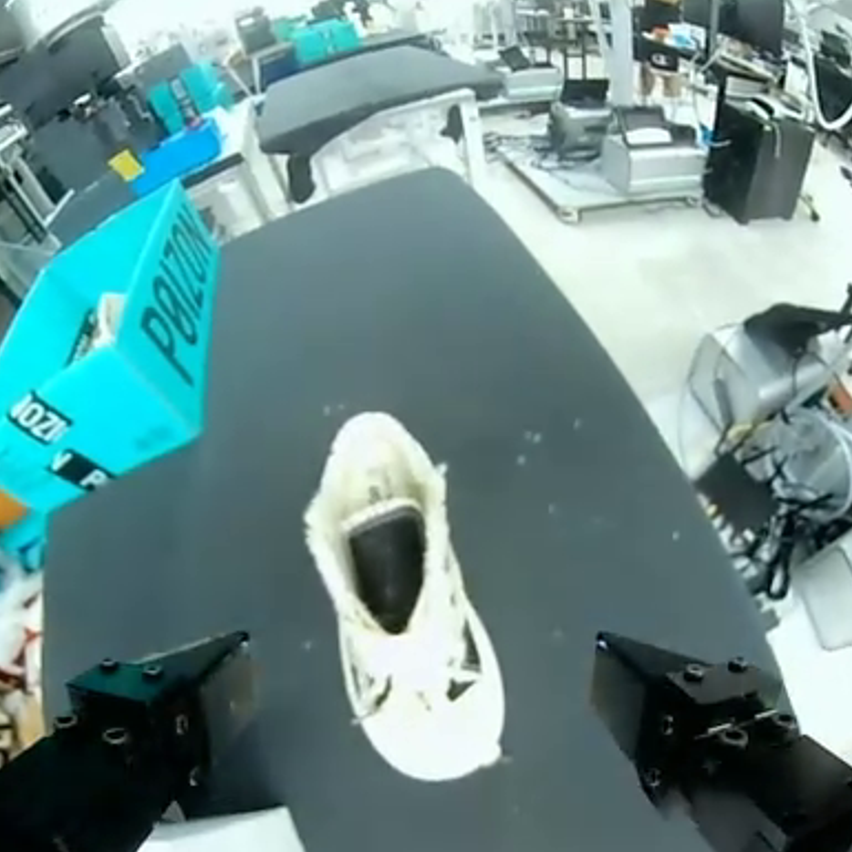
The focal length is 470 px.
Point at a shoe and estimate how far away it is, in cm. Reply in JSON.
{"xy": [423, 687], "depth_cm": 24.2}
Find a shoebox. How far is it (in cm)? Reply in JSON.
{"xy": [45, 439], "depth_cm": 36.6}
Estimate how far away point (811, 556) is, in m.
0.817
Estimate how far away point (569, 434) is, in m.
0.376
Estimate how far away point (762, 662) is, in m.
0.261
